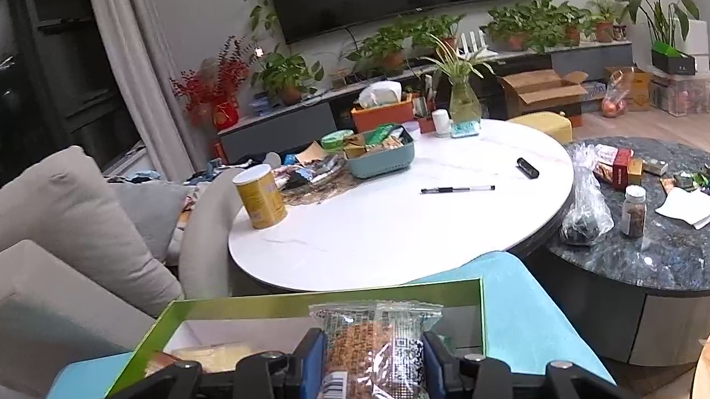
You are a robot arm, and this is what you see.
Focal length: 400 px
<question>Depth of the round white table at (x=400, y=231) from the viewer in centimeters? Just the number.</question>
<answer>66.5</answer>
<question>Can you tell whether the yellow cylindrical can is broader than 20 cm?</question>
<answer>No</answer>
<question>Find the black pen and give the pixel.</question>
<answer>(x=457, y=189)</answer>
<question>Does this frame include the teal basket?</question>
<answer>Yes</answer>
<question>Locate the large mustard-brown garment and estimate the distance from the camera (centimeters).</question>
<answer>Not found</answer>
